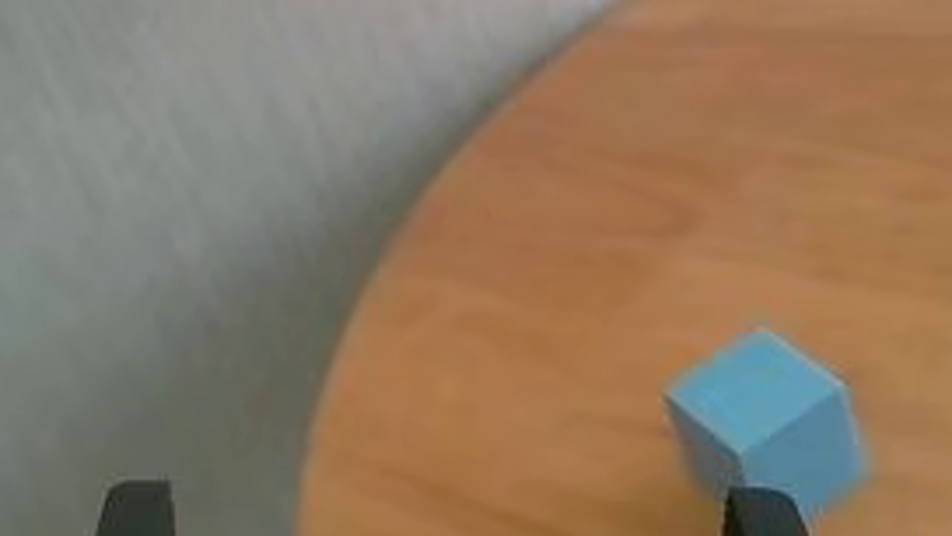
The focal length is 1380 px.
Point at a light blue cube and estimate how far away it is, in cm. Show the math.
Pixel: (764, 418)
Edge pixels: (721, 356), (819, 510)
Apparent size = √((819 − 721)² + (510 − 356)²) = 183 px
Real size ≈ 4.1 cm
Depth = focal length × real size / apparent size = 1380 × 4.1 / 183 = 30.9 cm
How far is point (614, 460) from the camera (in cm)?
35.4
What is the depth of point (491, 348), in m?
0.410
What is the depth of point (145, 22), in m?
0.504
